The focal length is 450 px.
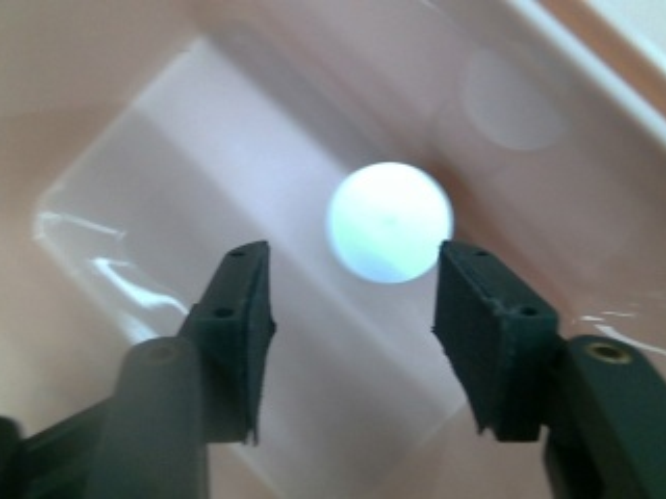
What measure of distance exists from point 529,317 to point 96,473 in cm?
6.4

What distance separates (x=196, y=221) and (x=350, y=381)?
0.328ft

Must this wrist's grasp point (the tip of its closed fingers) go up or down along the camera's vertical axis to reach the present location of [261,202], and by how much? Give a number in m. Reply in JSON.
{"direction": "up", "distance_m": 0.027}

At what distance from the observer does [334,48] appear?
20.2 centimetres

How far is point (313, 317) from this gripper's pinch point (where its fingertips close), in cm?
9.3

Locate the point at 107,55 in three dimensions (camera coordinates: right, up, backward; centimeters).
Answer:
(-9.1, 7.8, -17.6)

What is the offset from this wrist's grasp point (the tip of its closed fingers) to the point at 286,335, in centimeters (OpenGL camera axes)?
(-2.5, -3.2, -9.0)

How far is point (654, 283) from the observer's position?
19.9 centimetres

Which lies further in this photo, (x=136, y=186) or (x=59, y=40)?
(x=136, y=186)

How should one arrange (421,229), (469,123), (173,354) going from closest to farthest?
(173,354) < (421,229) < (469,123)

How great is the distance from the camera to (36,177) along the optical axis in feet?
0.640

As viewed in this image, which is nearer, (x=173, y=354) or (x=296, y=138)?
(x=173, y=354)

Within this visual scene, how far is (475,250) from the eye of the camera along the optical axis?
99 mm

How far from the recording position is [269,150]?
203 mm

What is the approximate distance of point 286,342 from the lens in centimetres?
20.2

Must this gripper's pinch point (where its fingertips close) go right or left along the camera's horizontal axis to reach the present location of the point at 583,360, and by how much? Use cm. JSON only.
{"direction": "right", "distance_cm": 3.2}

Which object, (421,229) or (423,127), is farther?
(423,127)

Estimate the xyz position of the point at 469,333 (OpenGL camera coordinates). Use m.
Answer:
(0.026, -0.016, -0.087)

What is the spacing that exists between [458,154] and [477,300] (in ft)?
0.431

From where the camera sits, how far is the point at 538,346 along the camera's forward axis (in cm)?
7.4

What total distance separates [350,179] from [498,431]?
0.091 meters

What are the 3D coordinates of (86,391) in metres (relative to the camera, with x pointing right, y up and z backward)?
(-0.116, -0.067, -0.206)

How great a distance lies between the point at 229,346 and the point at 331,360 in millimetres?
134

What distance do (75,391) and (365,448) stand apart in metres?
0.137

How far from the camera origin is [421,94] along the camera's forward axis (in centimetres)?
20.0

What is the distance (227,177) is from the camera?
203mm

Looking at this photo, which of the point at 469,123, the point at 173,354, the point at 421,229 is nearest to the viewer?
the point at 173,354
